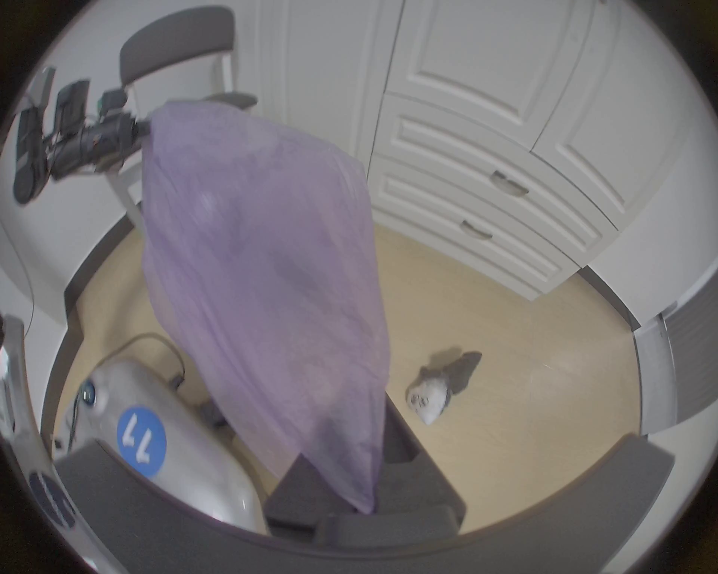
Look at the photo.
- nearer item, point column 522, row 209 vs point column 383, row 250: Point column 522, row 209.
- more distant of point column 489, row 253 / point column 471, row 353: Point column 489, row 253.
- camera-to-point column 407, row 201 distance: 60.3cm.
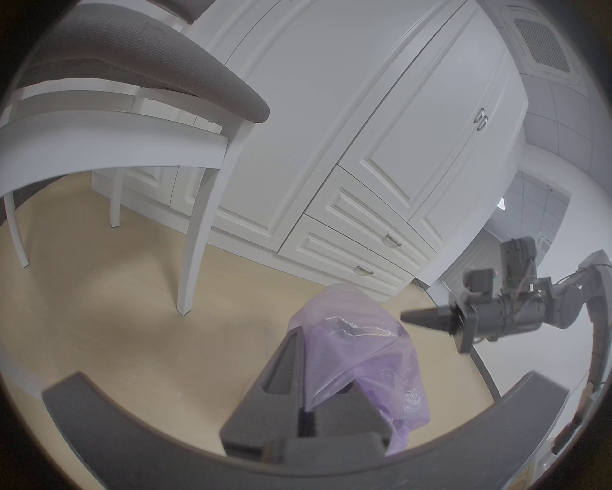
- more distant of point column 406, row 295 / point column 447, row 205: Point column 406, row 295.
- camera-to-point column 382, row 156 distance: 45.1cm.
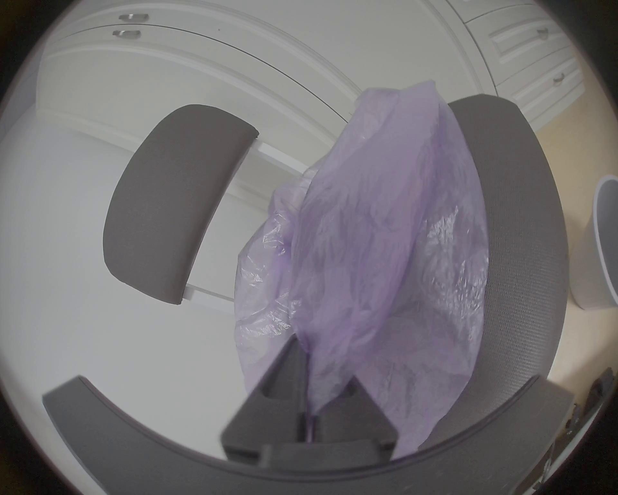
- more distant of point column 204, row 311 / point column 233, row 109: Point column 204, row 311.
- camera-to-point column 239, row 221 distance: 69.2cm.
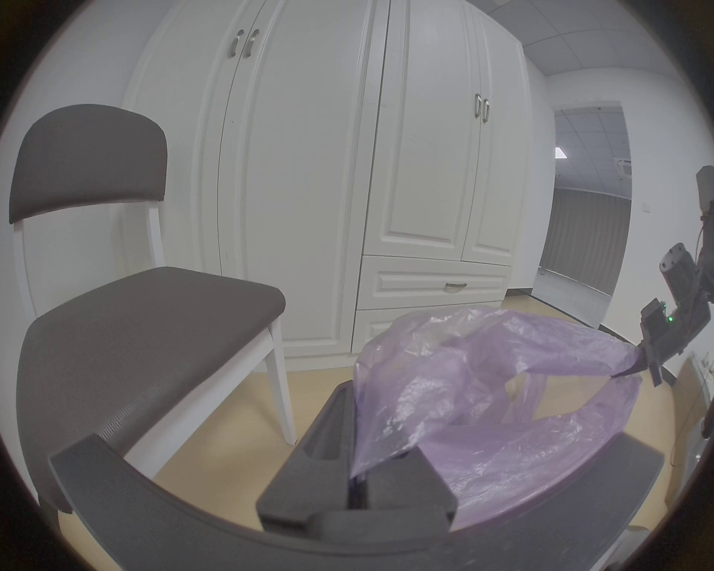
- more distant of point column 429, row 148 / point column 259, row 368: Point column 259, row 368.
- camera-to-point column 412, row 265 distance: 62.2cm.
